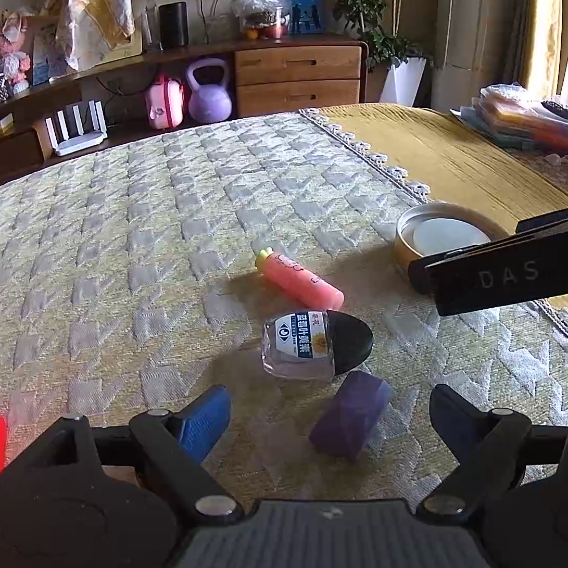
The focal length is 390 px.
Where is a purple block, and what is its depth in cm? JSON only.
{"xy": [348, 421], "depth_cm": 14.8}
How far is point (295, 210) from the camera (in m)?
0.291
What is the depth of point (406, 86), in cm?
147.4
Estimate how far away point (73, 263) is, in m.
0.241
